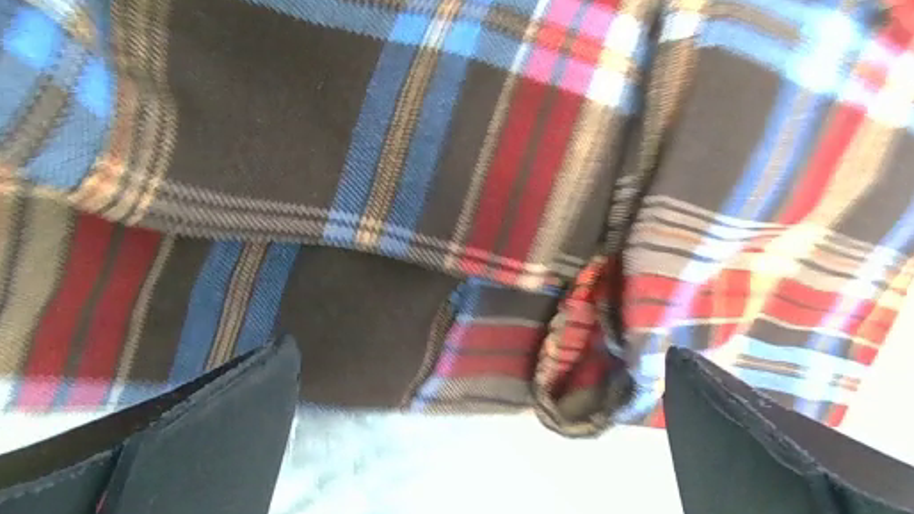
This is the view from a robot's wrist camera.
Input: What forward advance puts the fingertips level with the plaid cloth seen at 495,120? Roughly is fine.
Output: Approx. 0.05 m.
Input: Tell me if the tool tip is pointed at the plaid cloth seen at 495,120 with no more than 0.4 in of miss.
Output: No.
